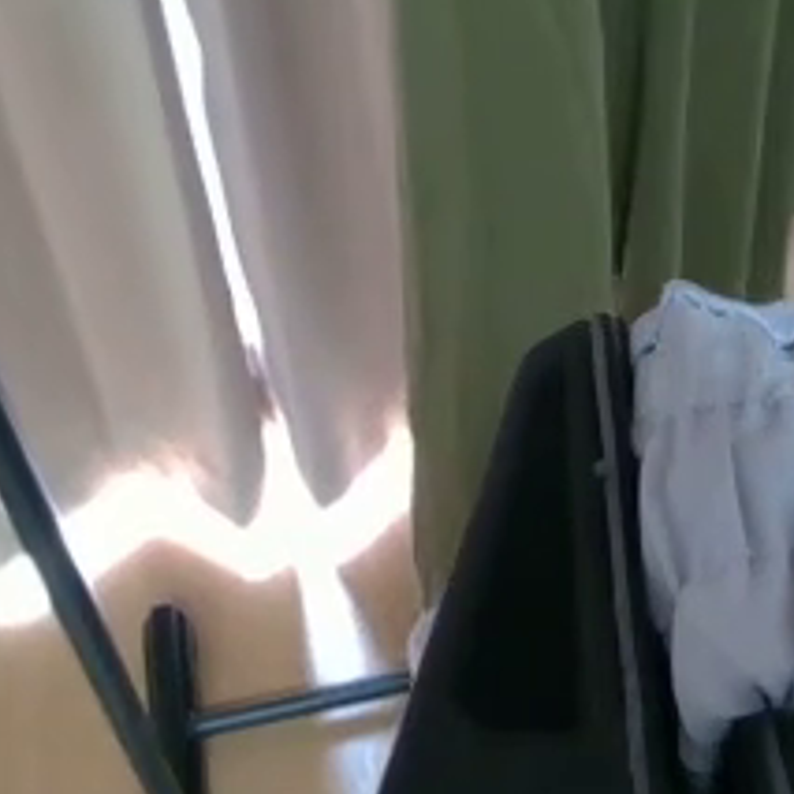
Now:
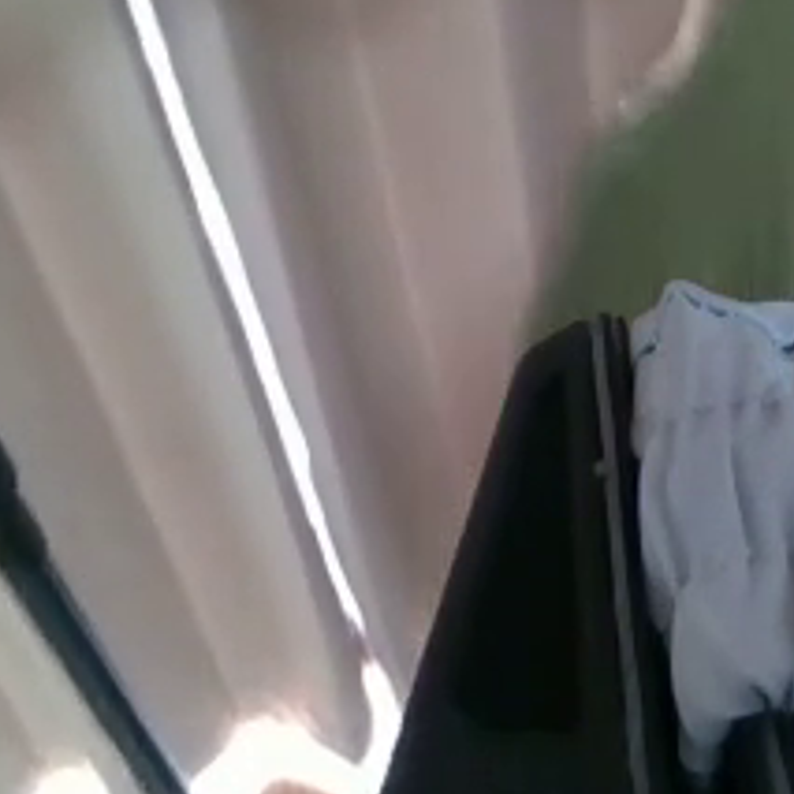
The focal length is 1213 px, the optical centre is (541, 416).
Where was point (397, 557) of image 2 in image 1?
[310, 245]
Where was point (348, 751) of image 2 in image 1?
[235, 511]
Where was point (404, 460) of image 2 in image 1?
[327, 112]
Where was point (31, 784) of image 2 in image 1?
out of view
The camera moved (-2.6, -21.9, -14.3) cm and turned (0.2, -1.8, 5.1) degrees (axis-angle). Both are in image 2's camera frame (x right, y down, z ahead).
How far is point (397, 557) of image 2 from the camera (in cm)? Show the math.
Same point in image 1: (310, 245)
Lens distortion: small
Without the rotation = (310, 245) rotated by (-0.2, 1.8, -5.1) degrees = (335, 270)
Parallax in y = 270 − 557 = -287 px
Pixels from centre = 270 − 416 = -146 px
Depth = (focal length × move down − pixels from centre × move ahead) / parallax = (1213 × (-21.9) − (-146) × (-14.3)) / (-287) = (-26564.7 − 2087.8) / (-287) = -28652.5 / (-287) = 99.8 cm
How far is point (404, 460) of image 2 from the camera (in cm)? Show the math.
Same point in image 1: (327, 112)
Lens distortion: small
Without the rotation = (327, 112) rotated by (-0.2, 1.8, -5.1) degrees = (340, 137)
Parallax in y = 137 − 460 = -323 px
Pixels from centre = 137 − 416 = -279 px
Depth = (focal length × move down − pixels from centre × move ahead) / parallax = (1213 × (-21.9) − (-279) × (-14.3)) / (-323) = (-26564.7 − 3989.7) / (-323) = -30554.4 / (-323) = 94.6 cm
